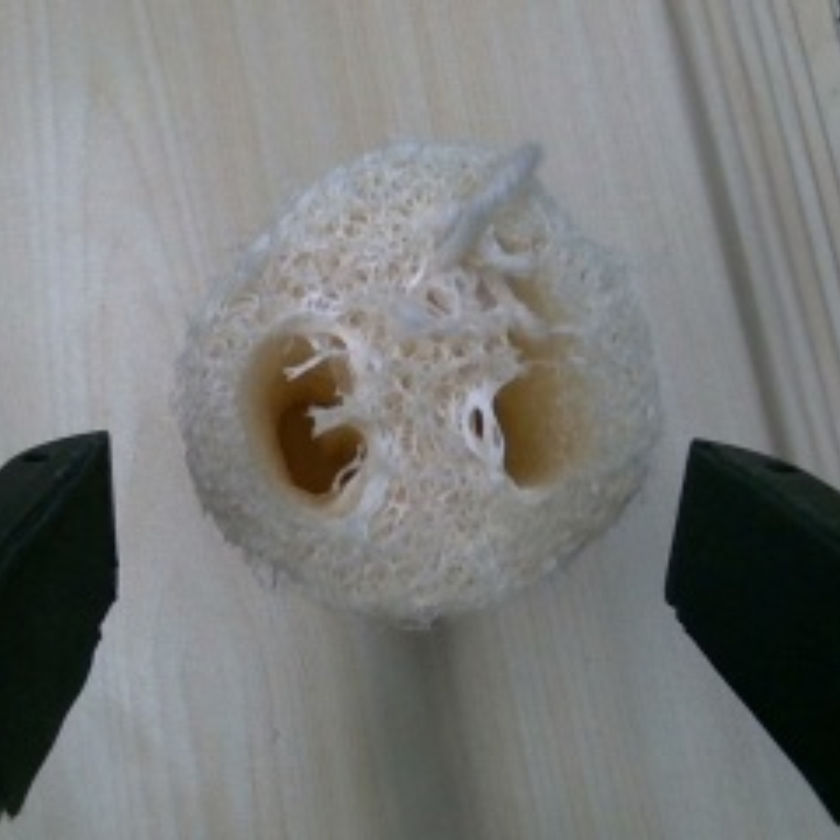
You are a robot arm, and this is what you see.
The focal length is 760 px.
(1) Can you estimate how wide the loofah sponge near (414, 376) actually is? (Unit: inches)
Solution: 2.4 inches
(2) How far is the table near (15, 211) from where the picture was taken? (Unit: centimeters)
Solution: 18.7 centimeters
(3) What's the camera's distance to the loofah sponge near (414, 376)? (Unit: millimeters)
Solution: 98 millimeters
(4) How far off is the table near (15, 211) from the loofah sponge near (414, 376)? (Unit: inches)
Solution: 5.2 inches
